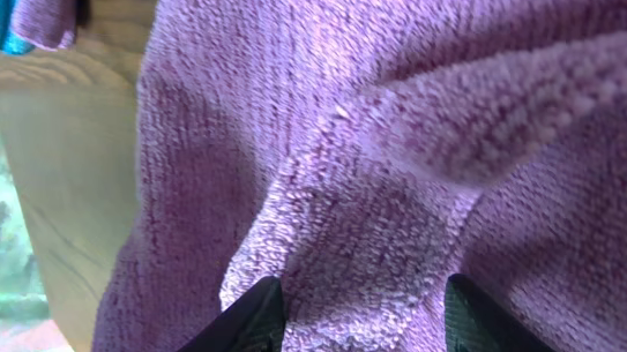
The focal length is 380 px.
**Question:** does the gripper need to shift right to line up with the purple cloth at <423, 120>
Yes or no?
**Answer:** yes

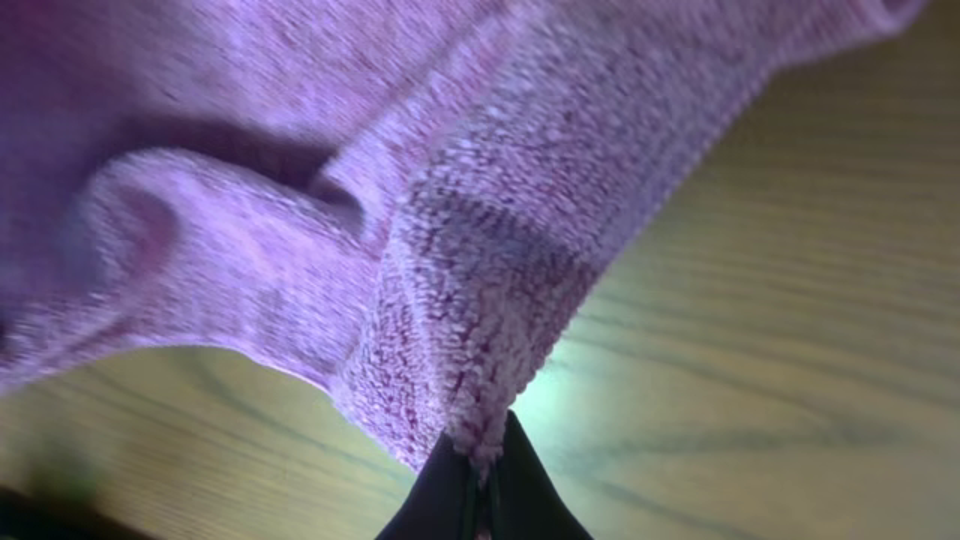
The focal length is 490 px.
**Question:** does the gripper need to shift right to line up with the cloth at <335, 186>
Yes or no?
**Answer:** no

